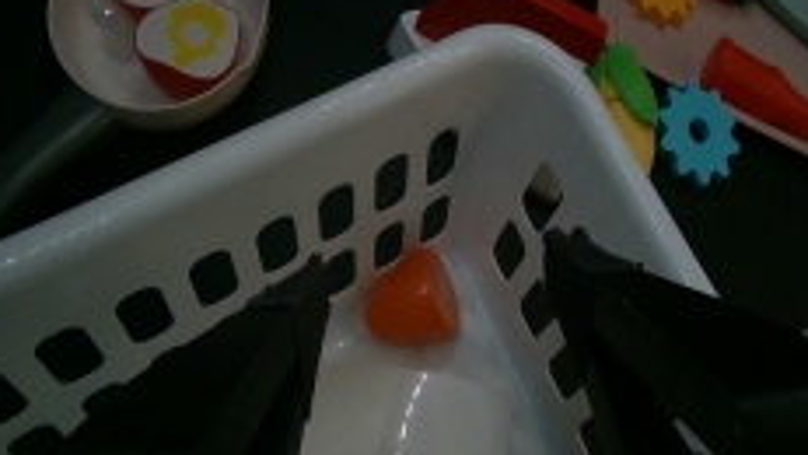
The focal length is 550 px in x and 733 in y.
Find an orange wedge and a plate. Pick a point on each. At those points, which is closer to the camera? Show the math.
Orange wedge: at (410, 299), depth ≈ 26.3 cm
Plate: at (96, 43), depth ≈ 30.8 cm
Compare the depths: 26.3 < 30.8
Answer: orange wedge
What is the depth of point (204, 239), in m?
0.188
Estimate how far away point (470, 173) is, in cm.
25.8
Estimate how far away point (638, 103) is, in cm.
30.7
